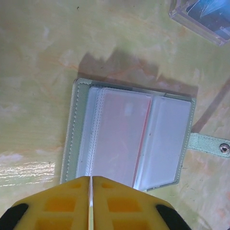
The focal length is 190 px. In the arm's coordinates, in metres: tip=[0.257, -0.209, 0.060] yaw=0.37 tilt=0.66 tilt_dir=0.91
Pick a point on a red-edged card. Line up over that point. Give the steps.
Red-edged card: at (120, 139)
Going straight down, the gripper lands at: (53, 145)
Offset right in the image ≈ 0.053 m
Offset up in the image ≈ -0.001 m
Image right, in the arm's axes = (cos(yaw), sin(yaw)) = (cos(0.37), sin(0.37)) = (0.932, 0.362)
Image up, in the arm's axes = (-sin(yaw), cos(yaw)) = (-0.362, 0.932)
Move = offset right × image right + offset up × image up = 0.053 × (0.932, 0.362) + (-0.001) × (-0.362, 0.932) = (0.050, 0.018) m
Target = tip + move = (0.257, -0.209) + (0.050, 0.018) = (0.307, -0.191) m
Distance to move = √(0.050² + 0.018²) = 0.053 m
Lined up to begin with (within 0.02 m)? 0.053 ≥ 0.02, so no
